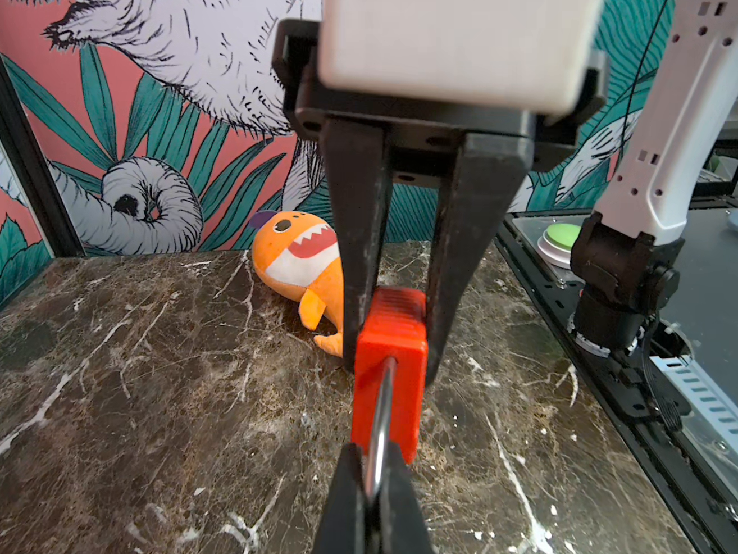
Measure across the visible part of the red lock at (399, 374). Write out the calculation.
Real size ≈ 2.0 cm
Edge pixels: (355, 370), (424, 377)
Size in the image = sqrt((424 - 355)^2 + (377 - 370)^2) = 69 px
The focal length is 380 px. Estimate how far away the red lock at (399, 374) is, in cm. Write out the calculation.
Depth = focal length * real size / size in the image = 380 * 2.0 / 69 = 11.0 cm
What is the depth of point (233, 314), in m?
0.494
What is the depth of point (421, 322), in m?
0.119
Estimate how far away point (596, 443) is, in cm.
35.0
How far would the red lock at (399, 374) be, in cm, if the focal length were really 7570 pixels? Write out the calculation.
Depth = focal length * real size / size in the image = 7570 * 2.0 / 69 = 219.4 cm
